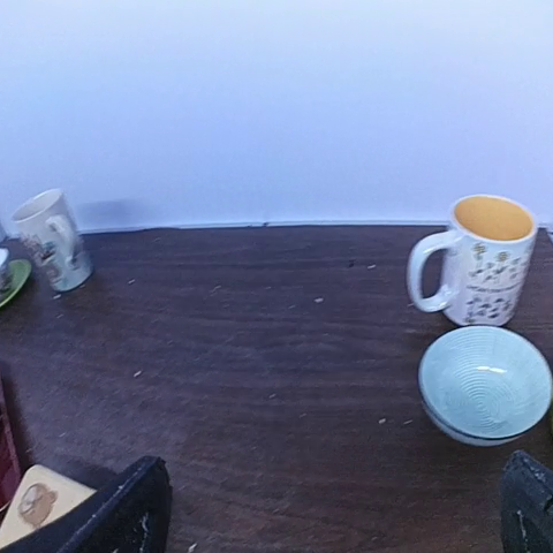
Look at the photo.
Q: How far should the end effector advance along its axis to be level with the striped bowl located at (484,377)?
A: Around 0.200m
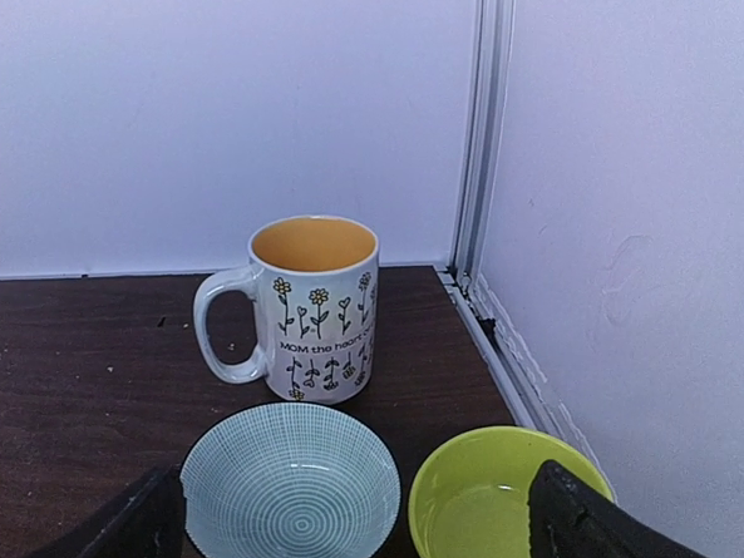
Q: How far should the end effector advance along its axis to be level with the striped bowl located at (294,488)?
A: Around 0.092m
